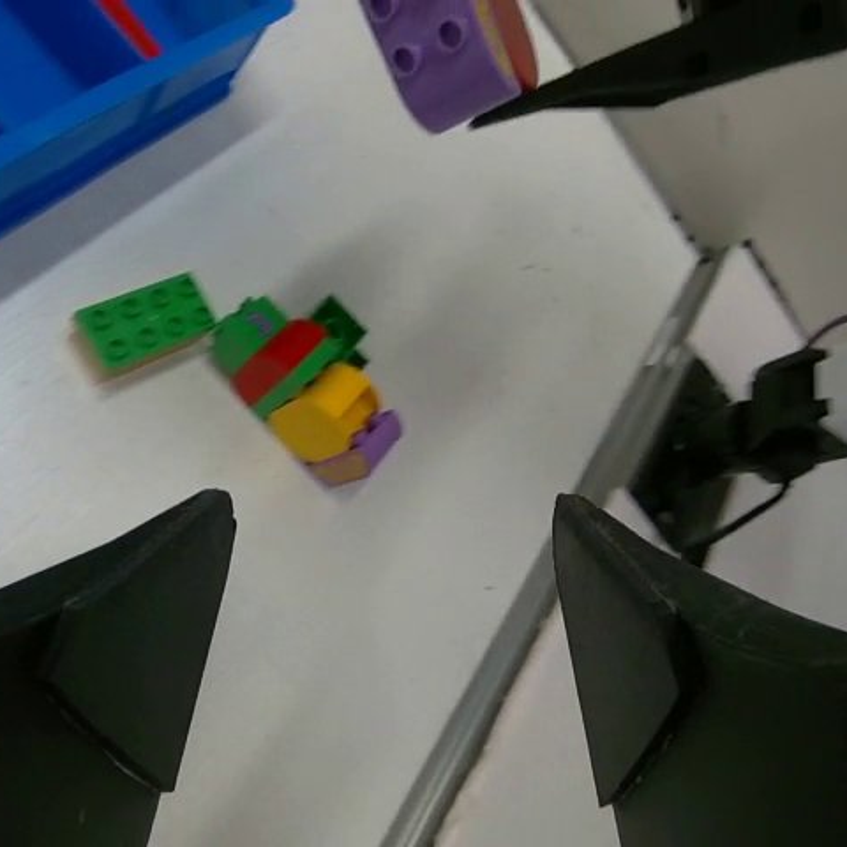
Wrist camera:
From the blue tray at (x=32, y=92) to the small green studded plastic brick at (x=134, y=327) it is 14.2 cm.
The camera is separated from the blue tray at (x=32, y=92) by 35.8 cm.
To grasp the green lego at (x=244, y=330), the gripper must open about 2.2 cm.
